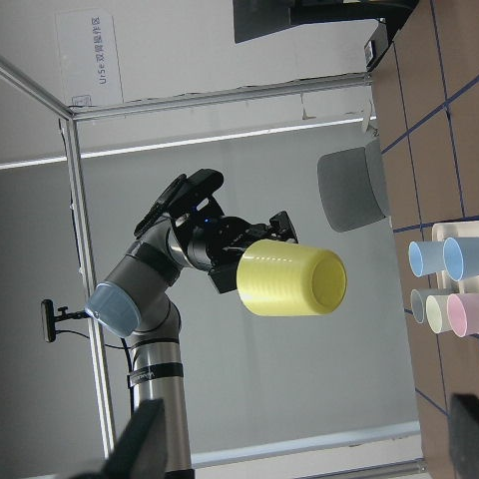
[INFO] claw tip to the cup distance (millimetres): 339
